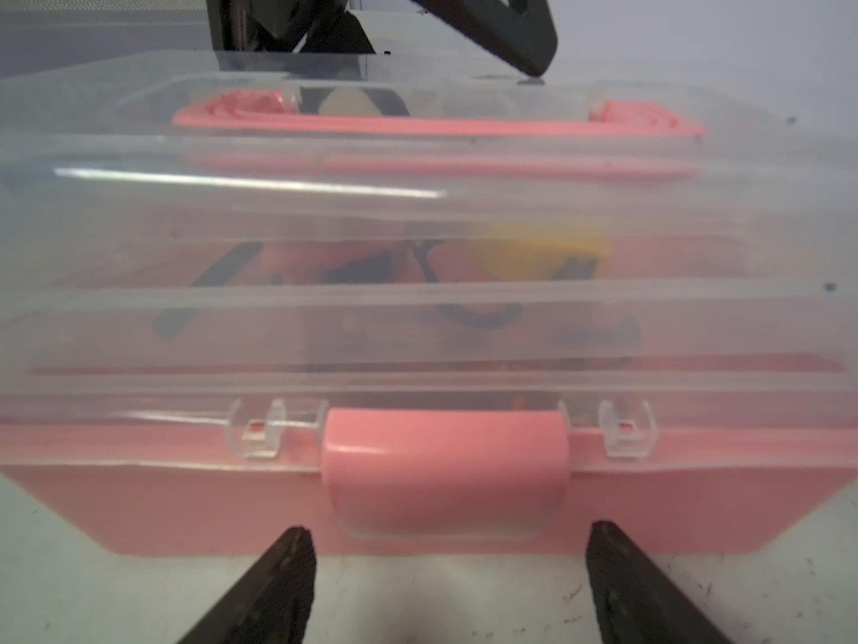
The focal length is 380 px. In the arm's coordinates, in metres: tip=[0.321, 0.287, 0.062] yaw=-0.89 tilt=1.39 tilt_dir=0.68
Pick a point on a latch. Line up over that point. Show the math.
Latch: pixel (443, 467)
Spot straight below the gripper: (451, 548)
Offset right in the picture ≈ -0.003 m
Offset up in the picture ≈ 0.003 m
Picture right, in the arm's axes = (cos(yaw), sin(yaw)) = (cos(-0.89), sin(-0.89)) = (0.629, -0.777)
Picture up, in the arm's axes = (-sin(yaw), cos(yaw)) = (0.777, 0.629)
Move = offset right × picture right + offset up × picture up = -0.003 × (0.629, -0.777) + 0.003 × (0.777, 0.629) = (0.000, 0.004) m
Goal = tip + move = (0.321, 0.287) + (0.000, 0.004) = (0.321, 0.291) m
Distance to move = √(0.000² + 0.004²) = 0.004 m
Already lined up (within 0.02 m)? 0.004 < 0.02, so yes
